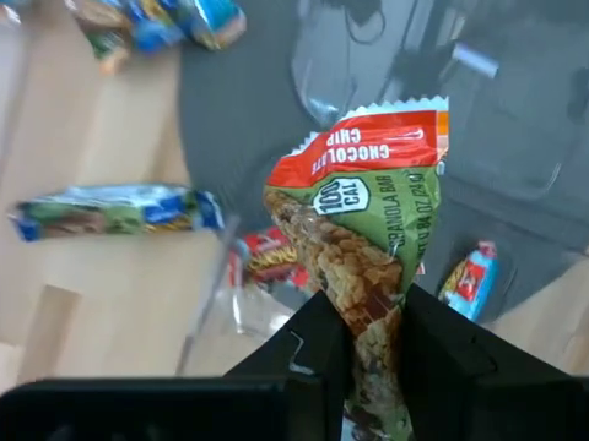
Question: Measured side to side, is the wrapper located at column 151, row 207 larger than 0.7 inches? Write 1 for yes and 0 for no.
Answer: 1

